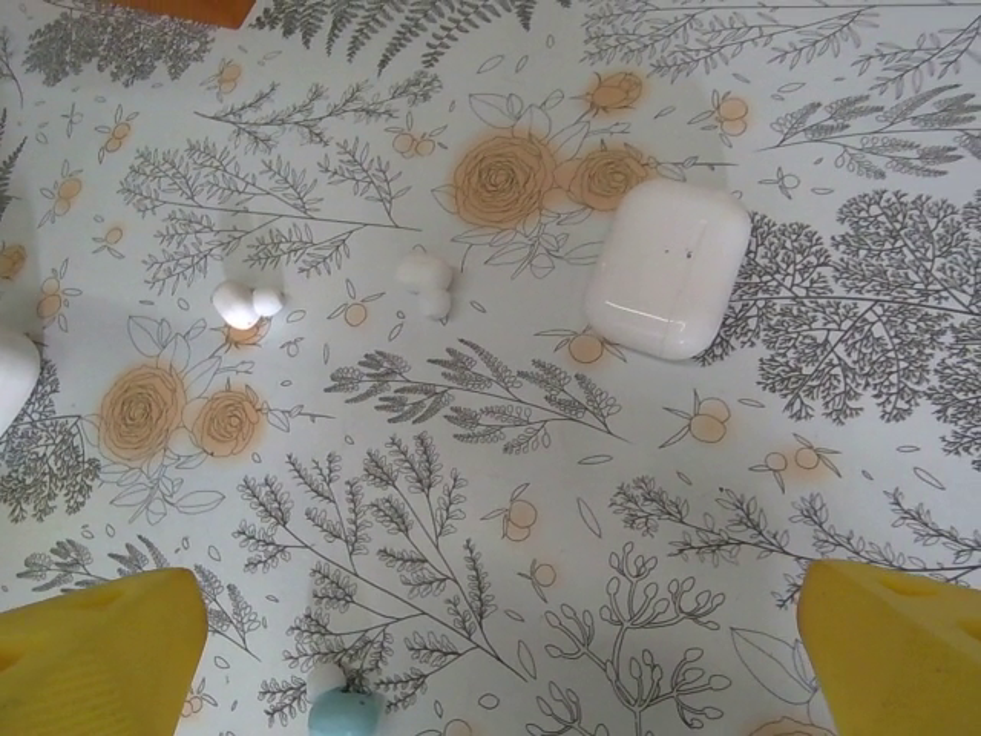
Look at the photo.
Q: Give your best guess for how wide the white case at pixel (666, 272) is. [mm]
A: 43 millimetres
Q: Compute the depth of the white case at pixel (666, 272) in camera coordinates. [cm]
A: 19.0 centimetres
